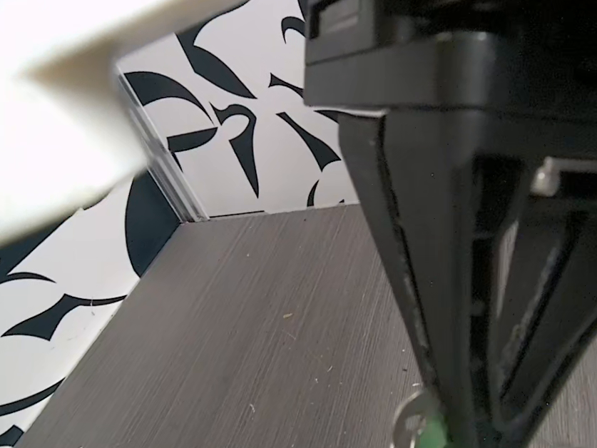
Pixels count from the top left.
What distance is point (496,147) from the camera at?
6.5 cm
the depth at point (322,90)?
10.9 cm
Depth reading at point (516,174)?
6.8 cm
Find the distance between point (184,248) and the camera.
83.2 cm
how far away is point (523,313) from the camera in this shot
10.6 cm
